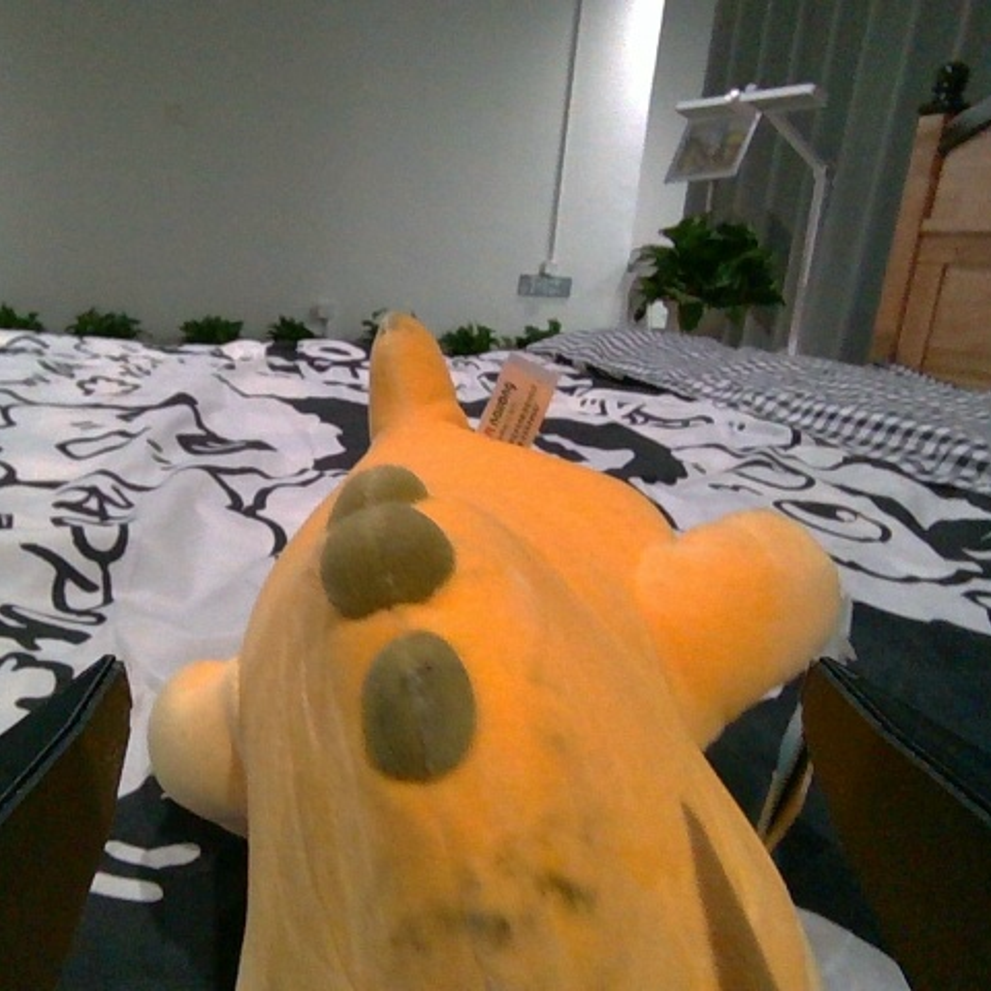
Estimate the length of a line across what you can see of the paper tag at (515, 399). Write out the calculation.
Physical size ~ 2.1 cm
Edge pixels: (494, 390), (546, 412)
Apparent size = sqrt((546 - 494)**2 + (412 - 390)**2) = 56 px
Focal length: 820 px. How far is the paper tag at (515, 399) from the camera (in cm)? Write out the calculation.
Distance = focal length * physical size / apparent size = 820 * 2.1 / 56 = 30.8 cm
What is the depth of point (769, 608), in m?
0.196
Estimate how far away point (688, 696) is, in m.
0.187
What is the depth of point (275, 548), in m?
0.496
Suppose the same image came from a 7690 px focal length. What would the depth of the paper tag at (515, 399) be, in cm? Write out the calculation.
Distance = focal length * physical size / apparent size = 7690 * 2.1 / 56 = 288.4 cm
